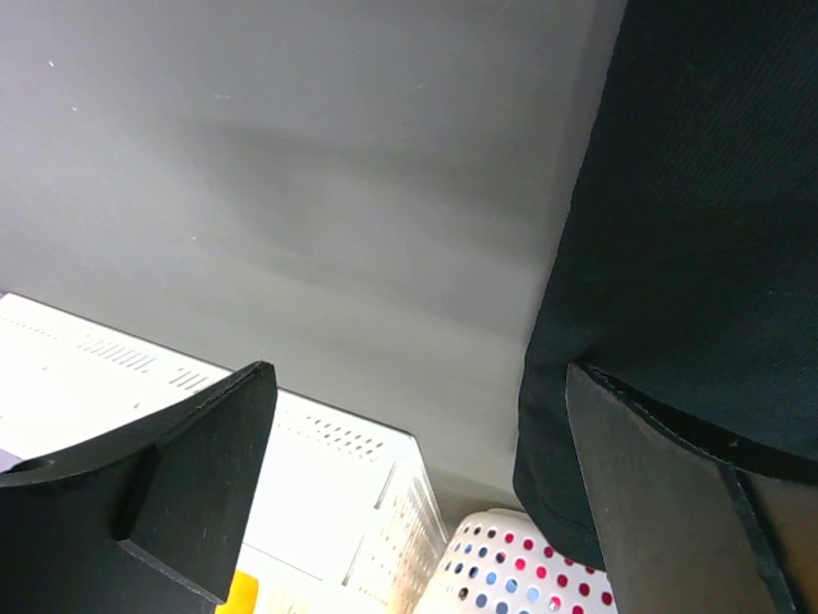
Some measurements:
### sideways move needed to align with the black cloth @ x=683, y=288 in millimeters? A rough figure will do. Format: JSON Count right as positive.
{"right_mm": 57}

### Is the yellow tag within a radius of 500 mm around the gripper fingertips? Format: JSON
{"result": true}

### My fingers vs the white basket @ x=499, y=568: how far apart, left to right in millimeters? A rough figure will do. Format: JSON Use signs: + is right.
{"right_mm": 45}

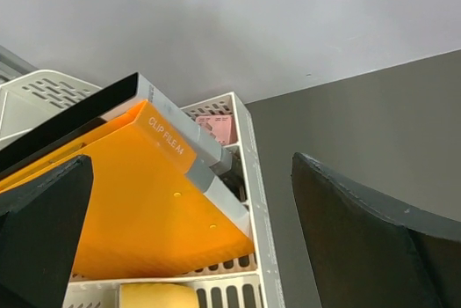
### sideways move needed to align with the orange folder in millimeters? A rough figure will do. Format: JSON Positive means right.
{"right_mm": -27}

